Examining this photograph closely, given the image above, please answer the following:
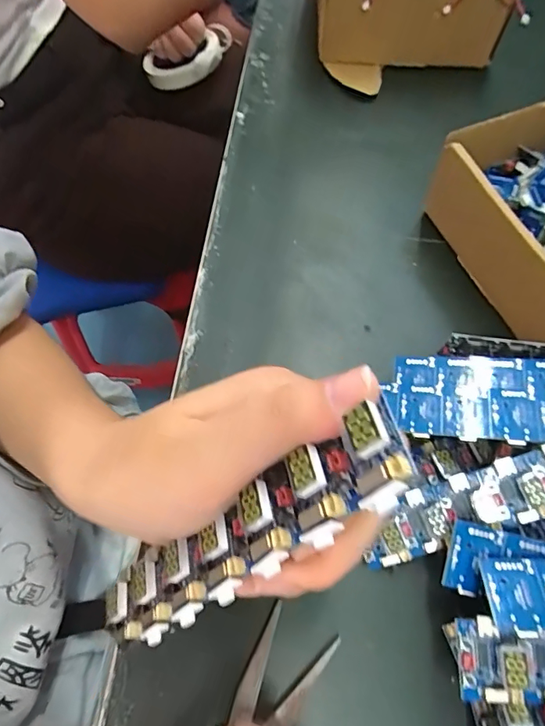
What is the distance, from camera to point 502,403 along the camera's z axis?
229 millimetres

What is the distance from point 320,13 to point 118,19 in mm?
150

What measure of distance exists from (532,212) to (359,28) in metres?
0.207

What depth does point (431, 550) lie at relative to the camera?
21.2 cm

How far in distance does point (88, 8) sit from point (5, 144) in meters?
0.257

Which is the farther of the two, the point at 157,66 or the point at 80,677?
the point at 157,66

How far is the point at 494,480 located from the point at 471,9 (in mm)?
339

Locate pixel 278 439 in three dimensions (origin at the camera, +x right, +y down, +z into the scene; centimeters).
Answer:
(0.2, 2.2, 12.6)

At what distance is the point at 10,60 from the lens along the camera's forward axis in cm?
53.3

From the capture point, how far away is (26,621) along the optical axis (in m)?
0.293

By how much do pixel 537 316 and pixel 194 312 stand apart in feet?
0.643

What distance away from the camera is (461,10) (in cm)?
36.1

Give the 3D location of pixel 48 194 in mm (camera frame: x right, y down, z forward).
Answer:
(-271, -199, 593)

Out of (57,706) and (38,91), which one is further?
(38,91)

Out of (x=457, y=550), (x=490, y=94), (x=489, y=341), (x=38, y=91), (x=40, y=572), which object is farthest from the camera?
(x=38, y=91)

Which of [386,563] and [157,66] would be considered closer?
[386,563]

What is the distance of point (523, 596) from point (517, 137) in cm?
27.1

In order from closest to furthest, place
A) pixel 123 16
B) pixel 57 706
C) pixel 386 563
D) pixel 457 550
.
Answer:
pixel 457 550 < pixel 386 563 < pixel 57 706 < pixel 123 16

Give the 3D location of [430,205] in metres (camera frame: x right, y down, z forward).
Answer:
(0.103, -0.099, 0.319)

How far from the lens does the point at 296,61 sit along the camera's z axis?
0.411 m

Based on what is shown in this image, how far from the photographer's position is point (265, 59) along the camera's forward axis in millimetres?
403

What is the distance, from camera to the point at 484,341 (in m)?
0.253

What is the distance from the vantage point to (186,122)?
2.212 ft
